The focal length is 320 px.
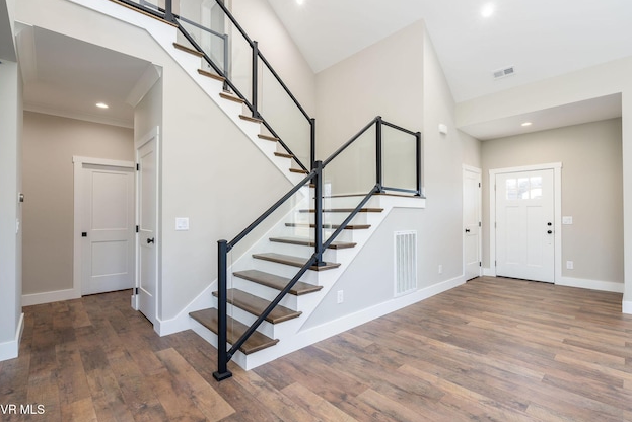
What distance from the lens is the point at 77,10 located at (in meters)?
2.63

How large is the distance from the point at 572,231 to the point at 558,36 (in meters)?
3.00

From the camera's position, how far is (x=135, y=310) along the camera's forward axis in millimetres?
3812

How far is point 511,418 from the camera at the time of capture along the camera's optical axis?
6.01 ft

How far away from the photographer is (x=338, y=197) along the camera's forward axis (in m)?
3.51

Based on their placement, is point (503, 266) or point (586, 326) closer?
point (586, 326)

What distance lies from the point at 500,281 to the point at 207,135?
17.3 feet

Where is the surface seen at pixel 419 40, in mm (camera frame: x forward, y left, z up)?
(4389, -1417, 2344)

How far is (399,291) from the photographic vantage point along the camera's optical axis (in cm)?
392

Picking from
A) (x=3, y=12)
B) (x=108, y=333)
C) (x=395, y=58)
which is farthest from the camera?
(x=395, y=58)

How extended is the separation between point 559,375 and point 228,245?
258 cm

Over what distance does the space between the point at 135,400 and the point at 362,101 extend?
4.69 m

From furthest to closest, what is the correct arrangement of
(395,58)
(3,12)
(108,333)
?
(395,58)
(108,333)
(3,12)

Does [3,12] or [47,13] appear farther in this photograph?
[47,13]

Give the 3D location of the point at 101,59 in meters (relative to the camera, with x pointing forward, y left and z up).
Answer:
(2.93, 1.96, 1.39)

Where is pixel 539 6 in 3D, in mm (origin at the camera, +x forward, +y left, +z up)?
(3714, -2585, 2369)

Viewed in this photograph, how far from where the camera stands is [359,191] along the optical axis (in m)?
4.03

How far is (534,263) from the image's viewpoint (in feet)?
18.2

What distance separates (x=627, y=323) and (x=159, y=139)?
17.2 feet

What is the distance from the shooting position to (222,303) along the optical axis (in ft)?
7.64

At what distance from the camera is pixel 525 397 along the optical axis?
80.6 inches

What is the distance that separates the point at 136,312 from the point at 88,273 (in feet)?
4.93

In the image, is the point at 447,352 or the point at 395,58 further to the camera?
the point at 395,58
